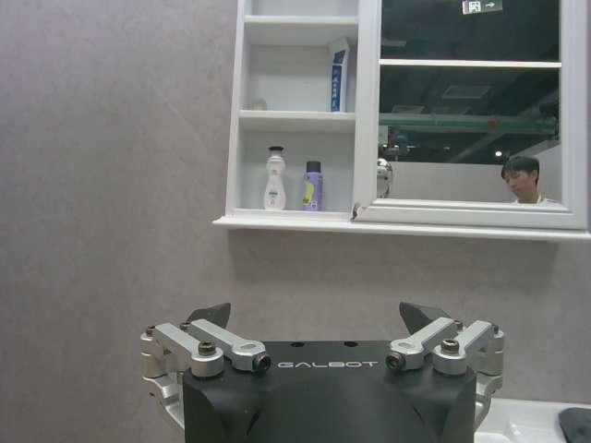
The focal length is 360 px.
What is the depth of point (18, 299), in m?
0.896
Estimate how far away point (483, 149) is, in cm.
77.7
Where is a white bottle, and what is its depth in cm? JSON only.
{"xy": [273, 202], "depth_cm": 79.4}
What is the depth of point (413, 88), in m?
0.790
